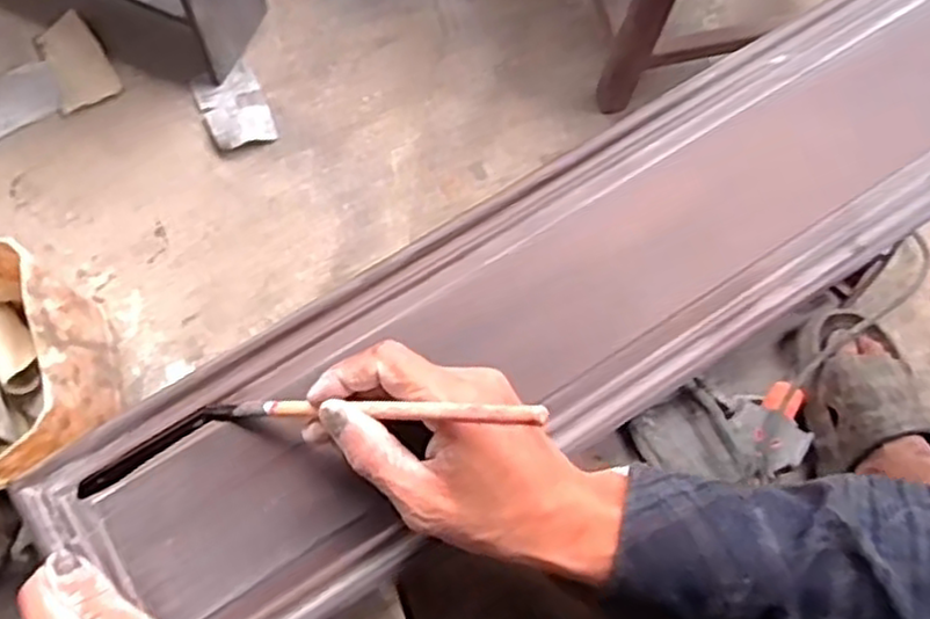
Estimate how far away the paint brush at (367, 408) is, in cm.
39.0
